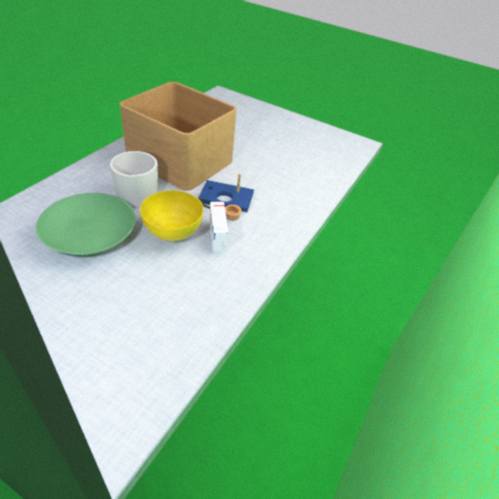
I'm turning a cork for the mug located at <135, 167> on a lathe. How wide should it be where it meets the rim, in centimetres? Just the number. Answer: 8.2
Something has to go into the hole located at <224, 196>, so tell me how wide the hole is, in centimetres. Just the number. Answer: 3.6
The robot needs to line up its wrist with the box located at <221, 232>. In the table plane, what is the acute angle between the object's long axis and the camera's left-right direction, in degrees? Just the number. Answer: 82
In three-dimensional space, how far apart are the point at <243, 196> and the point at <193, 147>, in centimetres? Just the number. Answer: 14.6
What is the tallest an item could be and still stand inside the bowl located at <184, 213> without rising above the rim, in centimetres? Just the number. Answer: 5.6
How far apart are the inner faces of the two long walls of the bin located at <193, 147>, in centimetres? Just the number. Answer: 16.6
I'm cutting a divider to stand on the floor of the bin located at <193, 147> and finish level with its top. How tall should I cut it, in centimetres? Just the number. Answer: 12.9
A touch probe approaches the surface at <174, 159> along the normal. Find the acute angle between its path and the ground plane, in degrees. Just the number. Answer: 0
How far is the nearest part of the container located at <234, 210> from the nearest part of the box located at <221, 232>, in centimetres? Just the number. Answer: 1.1
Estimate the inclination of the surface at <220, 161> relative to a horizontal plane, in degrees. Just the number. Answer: 90
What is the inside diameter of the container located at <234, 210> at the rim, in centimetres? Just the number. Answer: 2.7
